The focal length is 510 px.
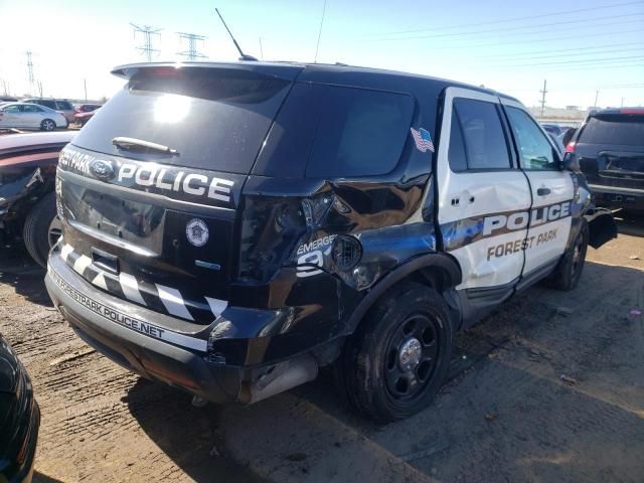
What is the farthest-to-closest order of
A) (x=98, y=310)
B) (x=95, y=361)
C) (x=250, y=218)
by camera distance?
(x=95, y=361) > (x=98, y=310) > (x=250, y=218)

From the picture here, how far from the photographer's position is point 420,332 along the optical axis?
2.98 metres

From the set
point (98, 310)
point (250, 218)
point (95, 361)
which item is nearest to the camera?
point (250, 218)

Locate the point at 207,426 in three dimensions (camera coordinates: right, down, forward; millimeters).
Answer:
(-634, 1025, 2834)

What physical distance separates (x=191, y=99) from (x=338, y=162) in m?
0.78

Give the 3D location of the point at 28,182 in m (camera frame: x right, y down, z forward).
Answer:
(-2.67, -0.54, 4.66)

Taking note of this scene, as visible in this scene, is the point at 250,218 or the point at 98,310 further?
the point at 98,310

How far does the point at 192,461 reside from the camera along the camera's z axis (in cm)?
256

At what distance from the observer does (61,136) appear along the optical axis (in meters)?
5.54

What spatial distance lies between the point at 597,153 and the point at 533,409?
6497 mm

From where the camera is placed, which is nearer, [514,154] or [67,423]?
[67,423]

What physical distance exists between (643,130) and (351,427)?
24.7 feet

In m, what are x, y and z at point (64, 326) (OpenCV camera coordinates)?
(-1.99, 0.66, 3.96)

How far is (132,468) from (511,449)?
1964 mm

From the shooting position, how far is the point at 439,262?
292cm

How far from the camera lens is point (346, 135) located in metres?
2.42

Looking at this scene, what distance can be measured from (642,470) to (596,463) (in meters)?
0.22

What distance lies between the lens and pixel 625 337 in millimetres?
4230

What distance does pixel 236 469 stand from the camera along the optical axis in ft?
8.27

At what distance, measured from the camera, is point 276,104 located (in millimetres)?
2273

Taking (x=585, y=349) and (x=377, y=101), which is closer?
(x=377, y=101)

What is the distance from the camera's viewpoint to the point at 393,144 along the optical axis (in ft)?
8.79

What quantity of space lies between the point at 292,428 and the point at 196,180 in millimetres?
1527
